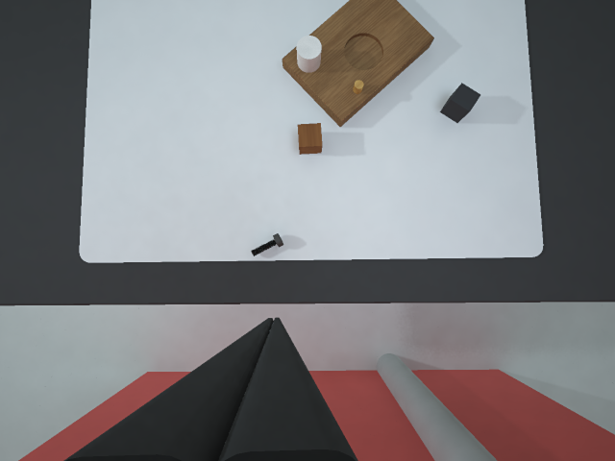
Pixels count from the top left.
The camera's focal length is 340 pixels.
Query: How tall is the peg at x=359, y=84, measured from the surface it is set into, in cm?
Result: 1.1
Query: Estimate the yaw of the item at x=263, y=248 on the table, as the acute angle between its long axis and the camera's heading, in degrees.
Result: 62
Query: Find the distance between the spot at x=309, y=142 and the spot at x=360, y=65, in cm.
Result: 11.4
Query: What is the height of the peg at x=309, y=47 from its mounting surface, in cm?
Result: 2.6
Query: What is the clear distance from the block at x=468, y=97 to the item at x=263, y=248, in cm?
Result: 24.1
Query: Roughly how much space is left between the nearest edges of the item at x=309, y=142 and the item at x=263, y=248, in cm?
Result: 9.7
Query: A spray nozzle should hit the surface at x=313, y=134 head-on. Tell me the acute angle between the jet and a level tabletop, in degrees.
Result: 90
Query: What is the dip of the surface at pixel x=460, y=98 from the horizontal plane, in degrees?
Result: 1
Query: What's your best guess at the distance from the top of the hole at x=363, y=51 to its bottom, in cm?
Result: 0.5
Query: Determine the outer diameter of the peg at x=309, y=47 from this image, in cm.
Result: 2.7
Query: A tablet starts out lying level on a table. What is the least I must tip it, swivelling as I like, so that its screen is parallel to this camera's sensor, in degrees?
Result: 5
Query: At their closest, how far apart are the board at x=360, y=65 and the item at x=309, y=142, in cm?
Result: 2.1
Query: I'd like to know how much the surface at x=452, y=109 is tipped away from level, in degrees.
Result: 90
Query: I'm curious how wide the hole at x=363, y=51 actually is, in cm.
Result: 4.5
